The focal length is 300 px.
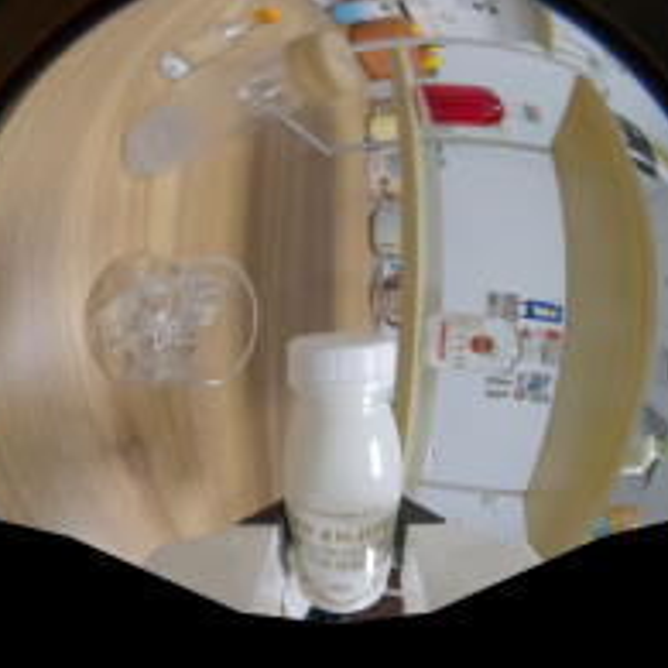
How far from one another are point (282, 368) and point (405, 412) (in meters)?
0.187

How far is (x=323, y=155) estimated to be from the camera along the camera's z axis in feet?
1.240

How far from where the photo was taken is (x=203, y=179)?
20.2 centimetres

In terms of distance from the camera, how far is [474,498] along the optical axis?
1.902 meters

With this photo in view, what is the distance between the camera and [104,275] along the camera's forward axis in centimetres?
13.4

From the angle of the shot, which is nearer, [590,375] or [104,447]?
[104,447]

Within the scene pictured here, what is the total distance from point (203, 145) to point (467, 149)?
197.9 centimetres

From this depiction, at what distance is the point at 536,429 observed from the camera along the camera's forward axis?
1.678 meters

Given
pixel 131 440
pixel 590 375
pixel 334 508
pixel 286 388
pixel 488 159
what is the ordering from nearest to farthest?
pixel 334 508, pixel 131 440, pixel 590 375, pixel 286 388, pixel 488 159

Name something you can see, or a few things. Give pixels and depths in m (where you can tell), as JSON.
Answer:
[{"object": "white milk bottle", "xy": [340, 467], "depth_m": 0.087}, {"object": "small spoon", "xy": [200, 49]}, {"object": "wooden counter", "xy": [73, 176]}, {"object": "clear plastic measuring cup", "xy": [227, 111]}]

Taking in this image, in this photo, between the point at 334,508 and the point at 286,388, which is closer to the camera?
the point at 334,508

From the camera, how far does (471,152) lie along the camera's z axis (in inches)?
60.21

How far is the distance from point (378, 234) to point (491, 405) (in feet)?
5.675

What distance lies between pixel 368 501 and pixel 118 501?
7.05 inches

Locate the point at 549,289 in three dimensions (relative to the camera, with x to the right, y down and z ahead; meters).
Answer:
(1.404, -0.319, 1.566)

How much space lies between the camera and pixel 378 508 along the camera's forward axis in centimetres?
8.9

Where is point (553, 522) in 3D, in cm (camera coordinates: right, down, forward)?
(21.7, 18.0, 18.5)

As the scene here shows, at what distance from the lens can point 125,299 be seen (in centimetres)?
12.4
